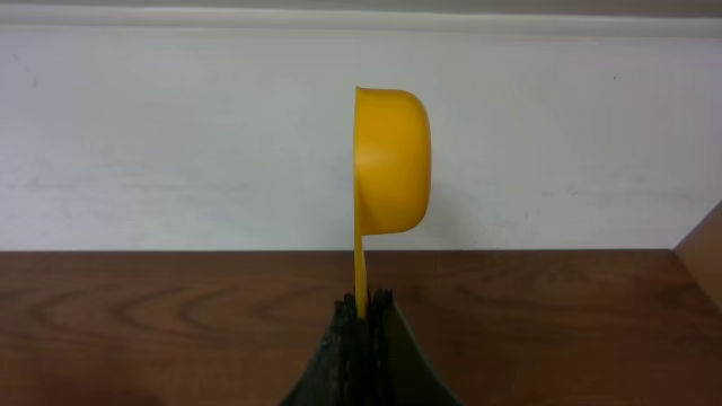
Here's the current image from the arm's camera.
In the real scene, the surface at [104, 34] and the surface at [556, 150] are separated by 531 millimeters, point to point.
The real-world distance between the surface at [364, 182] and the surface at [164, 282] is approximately 549 millimeters.
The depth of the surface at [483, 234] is 585 millimeters.
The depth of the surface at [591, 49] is 383 millimeters.
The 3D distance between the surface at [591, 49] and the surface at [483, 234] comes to 297 millimeters.
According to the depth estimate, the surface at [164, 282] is 552 millimeters from the camera.
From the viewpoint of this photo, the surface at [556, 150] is 473 millimeters away.
